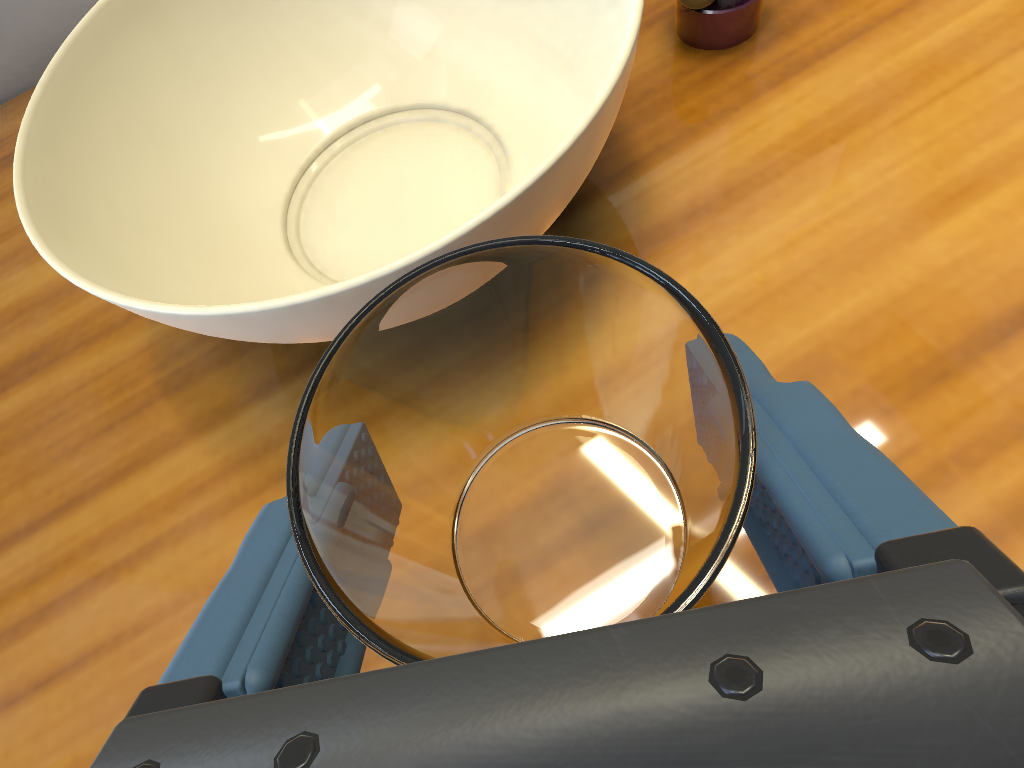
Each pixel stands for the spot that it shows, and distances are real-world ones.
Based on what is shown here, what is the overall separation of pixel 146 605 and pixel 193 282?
0.137m

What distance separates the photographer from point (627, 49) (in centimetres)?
19.1

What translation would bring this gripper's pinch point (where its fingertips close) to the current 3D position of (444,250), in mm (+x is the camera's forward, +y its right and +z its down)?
(22, -25, -50)

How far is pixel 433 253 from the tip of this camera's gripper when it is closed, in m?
0.060

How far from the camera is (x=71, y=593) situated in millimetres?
263

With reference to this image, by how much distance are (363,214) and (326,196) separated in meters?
0.028

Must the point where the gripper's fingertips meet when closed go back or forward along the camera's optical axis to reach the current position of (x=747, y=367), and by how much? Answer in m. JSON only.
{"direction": "back", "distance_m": 0.030}

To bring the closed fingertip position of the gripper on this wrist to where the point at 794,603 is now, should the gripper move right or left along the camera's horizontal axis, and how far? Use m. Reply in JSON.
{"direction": "right", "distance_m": 0.023}

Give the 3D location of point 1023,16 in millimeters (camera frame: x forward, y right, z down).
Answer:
(290, 244, -176)

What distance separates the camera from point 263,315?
0.180 meters

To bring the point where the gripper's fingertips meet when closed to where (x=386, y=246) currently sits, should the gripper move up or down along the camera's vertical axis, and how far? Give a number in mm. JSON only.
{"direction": "up", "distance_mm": 79}

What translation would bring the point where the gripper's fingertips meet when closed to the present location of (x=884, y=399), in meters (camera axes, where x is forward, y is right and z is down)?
(0.075, 0.134, -0.006)

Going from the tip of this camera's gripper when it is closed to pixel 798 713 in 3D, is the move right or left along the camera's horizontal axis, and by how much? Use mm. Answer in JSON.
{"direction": "right", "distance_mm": 19}

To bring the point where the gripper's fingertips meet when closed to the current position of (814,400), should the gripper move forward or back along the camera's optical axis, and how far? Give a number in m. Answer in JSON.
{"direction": "back", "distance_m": 0.046}

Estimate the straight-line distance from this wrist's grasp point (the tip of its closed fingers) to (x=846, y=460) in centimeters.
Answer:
7.6

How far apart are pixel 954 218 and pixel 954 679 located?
26.8 cm

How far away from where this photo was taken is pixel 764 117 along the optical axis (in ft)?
0.972

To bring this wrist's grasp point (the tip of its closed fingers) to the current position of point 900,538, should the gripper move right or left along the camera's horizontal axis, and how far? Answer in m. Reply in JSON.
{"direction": "right", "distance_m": 0.042}

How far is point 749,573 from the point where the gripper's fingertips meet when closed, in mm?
111

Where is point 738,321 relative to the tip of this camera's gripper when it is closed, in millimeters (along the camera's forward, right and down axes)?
(100, 89, -37)
